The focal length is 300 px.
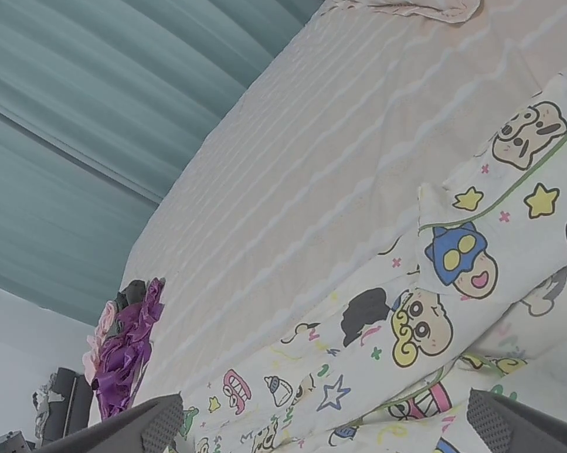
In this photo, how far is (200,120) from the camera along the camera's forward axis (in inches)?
60.17

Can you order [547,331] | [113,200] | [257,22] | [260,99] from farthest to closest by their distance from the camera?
1. [113,200]
2. [257,22]
3. [260,99]
4. [547,331]

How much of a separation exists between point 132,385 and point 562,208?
816 millimetres

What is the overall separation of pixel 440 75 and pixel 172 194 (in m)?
1.256

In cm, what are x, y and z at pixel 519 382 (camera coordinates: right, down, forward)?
(10.7, 7.1, 10.3)

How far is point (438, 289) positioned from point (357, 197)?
0.162 meters

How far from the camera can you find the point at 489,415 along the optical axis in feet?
0.215

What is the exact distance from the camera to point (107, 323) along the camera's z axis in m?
0.792

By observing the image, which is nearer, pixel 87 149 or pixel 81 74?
pixel 81 74

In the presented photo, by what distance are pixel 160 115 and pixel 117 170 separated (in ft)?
1.366

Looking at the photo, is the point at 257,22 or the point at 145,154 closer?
the point at 257,22

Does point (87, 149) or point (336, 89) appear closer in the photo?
point (336, 89)

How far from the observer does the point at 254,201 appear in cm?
52.3

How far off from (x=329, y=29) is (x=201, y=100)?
920 millimetres

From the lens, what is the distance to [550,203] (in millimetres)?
133

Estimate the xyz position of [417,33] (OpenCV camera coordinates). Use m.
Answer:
(0.184, -0.282, 0.369)

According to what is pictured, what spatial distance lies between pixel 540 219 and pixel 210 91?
61.34 inches

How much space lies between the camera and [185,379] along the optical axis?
432 millimetres

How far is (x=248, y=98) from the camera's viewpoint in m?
1.084

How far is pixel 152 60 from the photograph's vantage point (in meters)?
1.313

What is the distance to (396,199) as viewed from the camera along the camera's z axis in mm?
264

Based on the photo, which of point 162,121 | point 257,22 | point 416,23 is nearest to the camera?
point 416,23

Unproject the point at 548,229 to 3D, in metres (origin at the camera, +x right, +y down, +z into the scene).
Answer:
(0.143, -0.001, 0.128)
